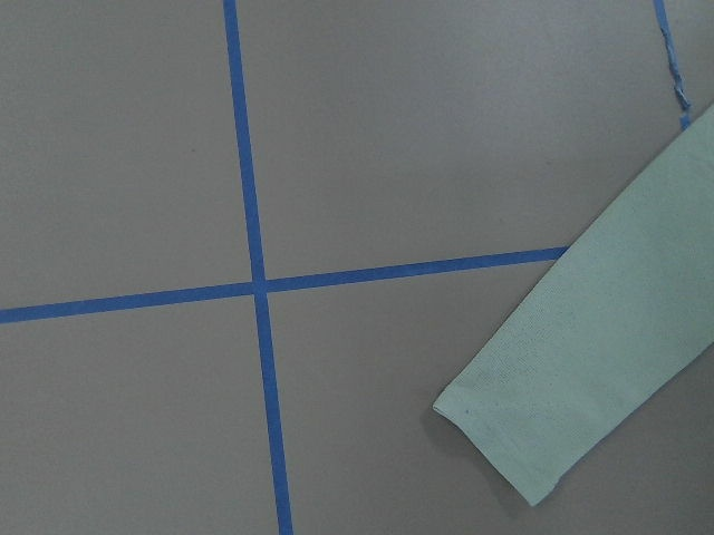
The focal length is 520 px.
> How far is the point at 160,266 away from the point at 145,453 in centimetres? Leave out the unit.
13
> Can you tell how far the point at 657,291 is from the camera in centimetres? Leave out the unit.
45
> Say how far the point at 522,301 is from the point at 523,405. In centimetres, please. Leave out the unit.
8
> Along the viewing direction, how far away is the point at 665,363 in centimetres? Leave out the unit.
44
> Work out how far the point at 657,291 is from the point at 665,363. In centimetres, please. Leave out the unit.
6
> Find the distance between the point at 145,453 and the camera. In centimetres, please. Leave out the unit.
37
